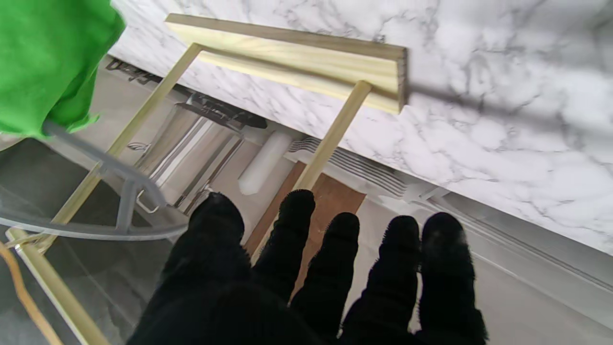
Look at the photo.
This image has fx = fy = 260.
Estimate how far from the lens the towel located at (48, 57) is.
about 199 millimetres
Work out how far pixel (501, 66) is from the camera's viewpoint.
about 179 millimetres
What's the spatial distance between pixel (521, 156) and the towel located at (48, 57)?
about 421 millimetres
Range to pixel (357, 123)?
about 375 millimetres
